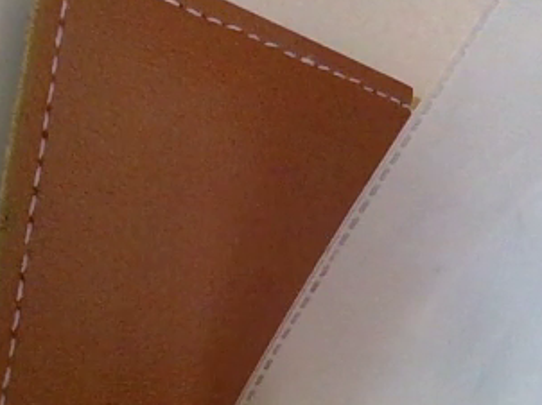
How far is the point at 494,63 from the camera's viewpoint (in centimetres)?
10.5

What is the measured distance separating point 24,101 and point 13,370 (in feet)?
0.090

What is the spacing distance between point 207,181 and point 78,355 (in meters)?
0.025

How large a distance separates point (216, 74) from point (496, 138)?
4.5 cm

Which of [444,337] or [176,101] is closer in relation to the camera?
[176,101]

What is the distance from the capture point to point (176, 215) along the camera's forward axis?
0.081m

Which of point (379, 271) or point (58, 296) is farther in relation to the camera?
point (379, 271)

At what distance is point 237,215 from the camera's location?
0.282 feet

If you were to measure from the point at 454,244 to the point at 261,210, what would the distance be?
0.031 metres

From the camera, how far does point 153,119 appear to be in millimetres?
79

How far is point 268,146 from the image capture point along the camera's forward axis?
0.088 metres

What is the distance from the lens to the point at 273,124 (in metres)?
0.088

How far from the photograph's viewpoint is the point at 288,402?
0.089 m

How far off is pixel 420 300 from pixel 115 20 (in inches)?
2.15

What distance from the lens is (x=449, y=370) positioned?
10.2cm

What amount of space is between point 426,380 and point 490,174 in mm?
31

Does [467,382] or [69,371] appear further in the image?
[467,382]

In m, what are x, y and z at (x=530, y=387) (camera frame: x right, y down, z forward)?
(0.042, 0.030, 0.111)

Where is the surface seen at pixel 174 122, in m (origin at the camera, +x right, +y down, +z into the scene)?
(-0.011, -0.009, 0.080)

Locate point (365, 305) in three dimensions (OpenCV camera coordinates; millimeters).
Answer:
(13, 14, 94)

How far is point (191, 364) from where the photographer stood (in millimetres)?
83
